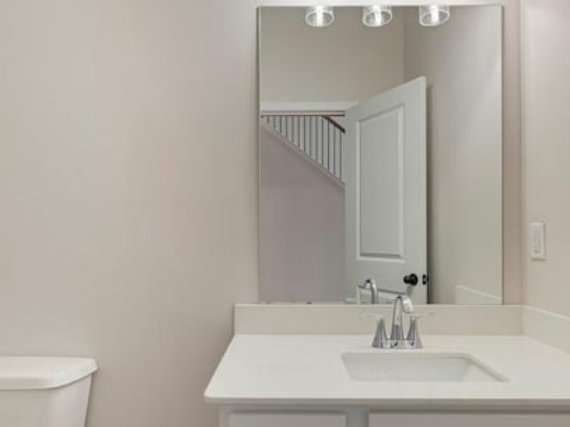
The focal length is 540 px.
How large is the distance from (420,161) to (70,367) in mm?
1260

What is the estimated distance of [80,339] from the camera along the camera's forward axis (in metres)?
1.73

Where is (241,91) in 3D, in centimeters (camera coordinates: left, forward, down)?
(14, 177, -40)

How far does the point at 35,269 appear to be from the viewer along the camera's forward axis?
1734mm

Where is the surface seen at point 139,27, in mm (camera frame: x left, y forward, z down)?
(473, 1763, -603)

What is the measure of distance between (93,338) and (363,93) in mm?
1187

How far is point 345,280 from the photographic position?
1.75m

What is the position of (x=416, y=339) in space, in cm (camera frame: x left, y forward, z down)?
(-38, 153, 36)

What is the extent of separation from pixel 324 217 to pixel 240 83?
517 mm

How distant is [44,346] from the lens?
1728 mm

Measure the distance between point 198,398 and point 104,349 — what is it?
0.34m

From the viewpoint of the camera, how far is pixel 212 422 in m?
1.72

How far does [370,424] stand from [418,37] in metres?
1.23

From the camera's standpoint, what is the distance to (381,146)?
175 cm

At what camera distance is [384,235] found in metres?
1.73

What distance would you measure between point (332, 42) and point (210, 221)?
2.29 feet

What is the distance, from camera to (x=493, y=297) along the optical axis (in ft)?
5.64

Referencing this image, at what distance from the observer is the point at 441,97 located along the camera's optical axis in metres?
1.74
